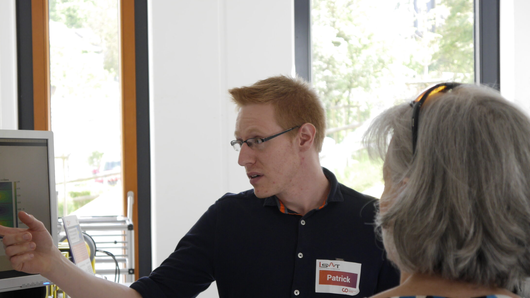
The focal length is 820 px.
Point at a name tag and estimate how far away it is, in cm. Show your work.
Location: (337, 277)
Endpoints: (316, 275), (360, 279)
Apparent size = √((360 − 316)² + (279 − 275)²) = 44 px
True size ≈ 8.9 cm
Distance = focal length × true size ÷ apparent size = 820 × 8.9 ÷ 44 = 165.9 cm
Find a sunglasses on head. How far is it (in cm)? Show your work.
Location: (421, 102)
Endpoints: (413, 155), (441, 83)
Apparent size = √((441 − 413)² + (155 − 83)²) = 77 px
True size ≈ 10.7 cm
Distance = focal length × true size ÷ apparent size = 820 × 10.7 ÷ 77 = 113.9 cm
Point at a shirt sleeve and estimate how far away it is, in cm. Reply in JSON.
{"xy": [181, 274], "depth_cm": 167.7}
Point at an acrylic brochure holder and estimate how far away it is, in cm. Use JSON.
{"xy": [85, 266], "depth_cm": 178.3}
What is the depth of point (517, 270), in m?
1.09
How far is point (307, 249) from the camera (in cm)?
166.2
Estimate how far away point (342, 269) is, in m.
1.64
